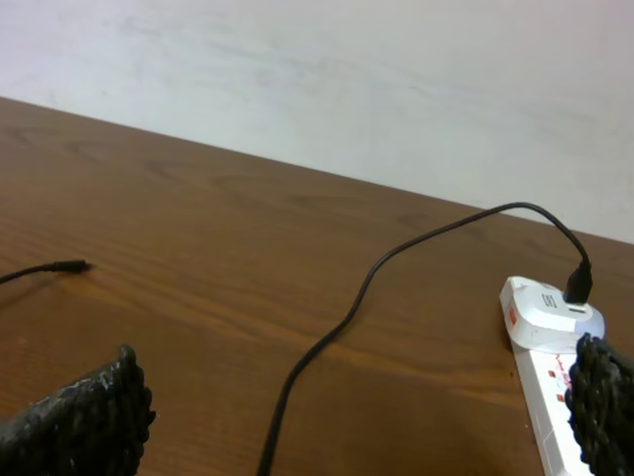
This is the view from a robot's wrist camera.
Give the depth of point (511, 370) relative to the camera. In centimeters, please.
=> Maybe 32.2 centimetres.
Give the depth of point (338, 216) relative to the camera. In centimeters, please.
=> Maybe 50.6 centimetres.
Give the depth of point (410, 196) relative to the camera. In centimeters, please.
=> Maybe 57.9 centimetres.
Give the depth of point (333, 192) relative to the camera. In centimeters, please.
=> Maybe 56.3 centimetres.
